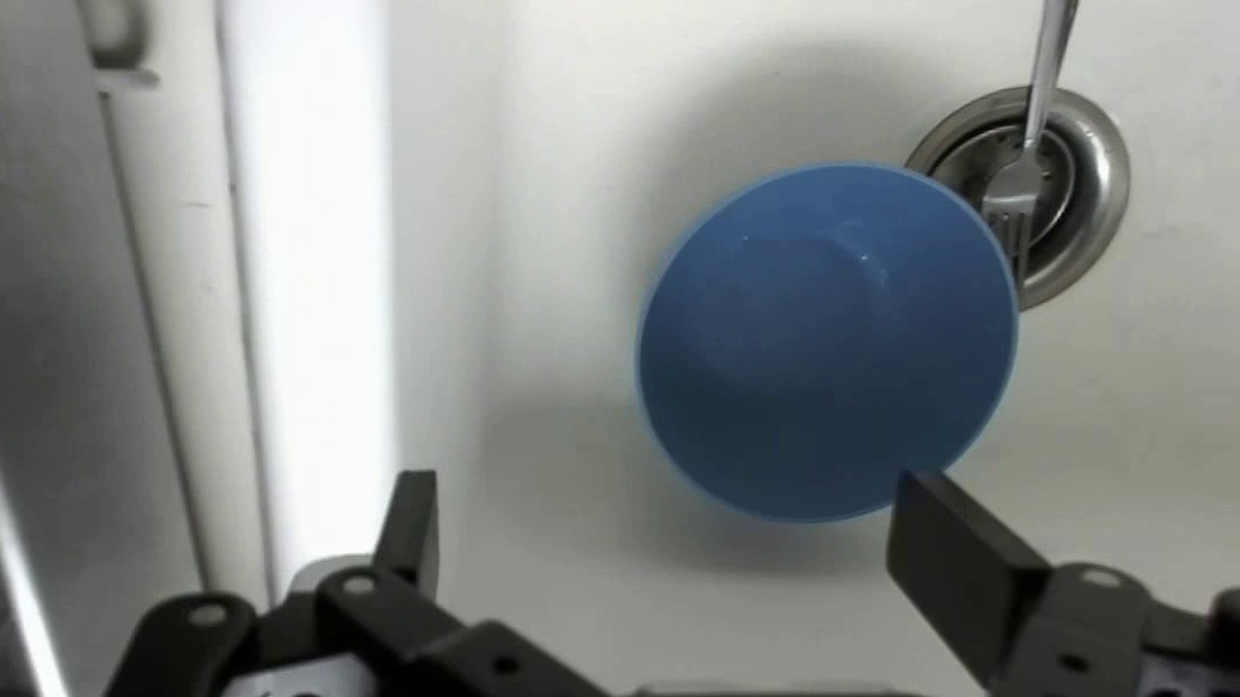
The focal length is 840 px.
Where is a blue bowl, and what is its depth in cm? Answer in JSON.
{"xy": [826, 341], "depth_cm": 44.0}
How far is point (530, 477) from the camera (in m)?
0.453
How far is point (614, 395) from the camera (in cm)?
45.5
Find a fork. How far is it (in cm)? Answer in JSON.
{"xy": [1014, 190], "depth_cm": 41.3}
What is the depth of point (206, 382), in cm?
27.0
